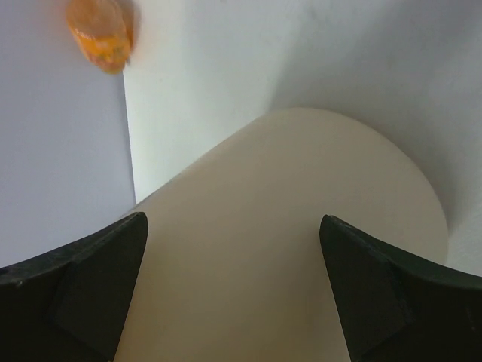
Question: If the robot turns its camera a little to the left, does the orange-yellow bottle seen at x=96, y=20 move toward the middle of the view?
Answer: yes

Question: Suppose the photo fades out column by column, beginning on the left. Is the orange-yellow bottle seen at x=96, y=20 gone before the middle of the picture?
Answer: yes

